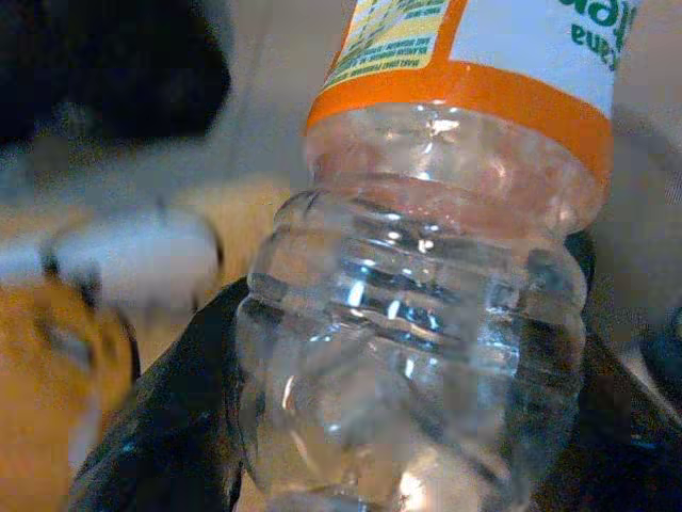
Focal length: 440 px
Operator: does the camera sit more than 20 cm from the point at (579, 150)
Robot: No.
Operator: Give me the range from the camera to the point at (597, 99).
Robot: Approx. 6.9 cm.
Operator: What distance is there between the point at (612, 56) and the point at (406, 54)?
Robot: Approx. 3.6 cm.
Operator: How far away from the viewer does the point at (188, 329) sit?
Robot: Approx. 7.4 cm.
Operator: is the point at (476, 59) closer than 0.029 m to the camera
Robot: No.
